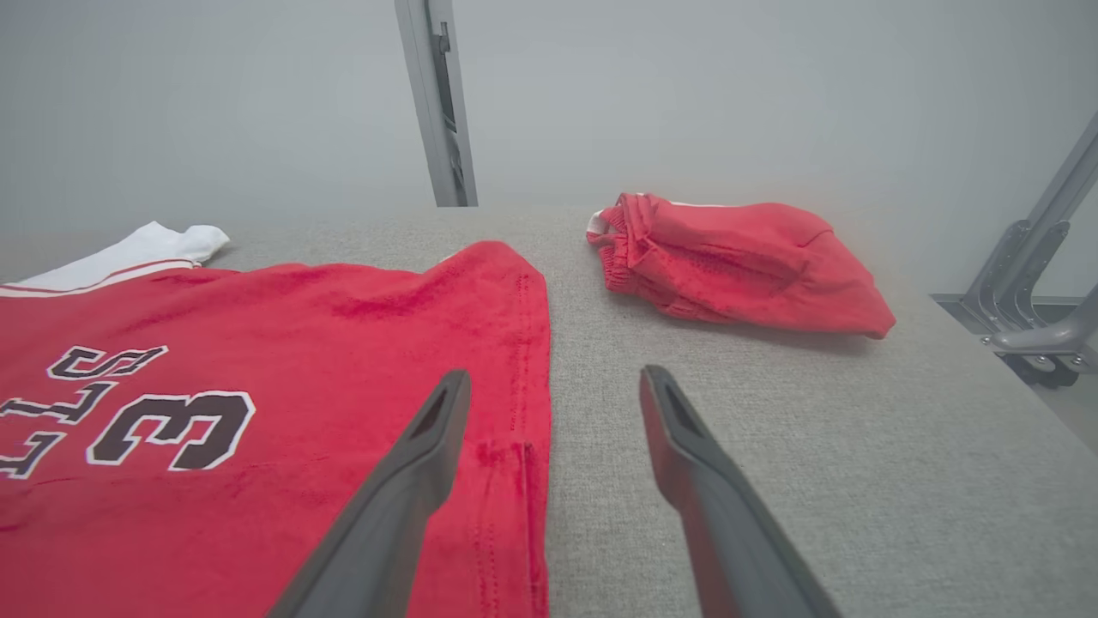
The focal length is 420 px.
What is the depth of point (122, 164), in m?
0.659
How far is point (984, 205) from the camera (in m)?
0.663
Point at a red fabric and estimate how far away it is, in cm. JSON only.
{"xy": [752, 264], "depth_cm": 23.2}
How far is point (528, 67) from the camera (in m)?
0.580
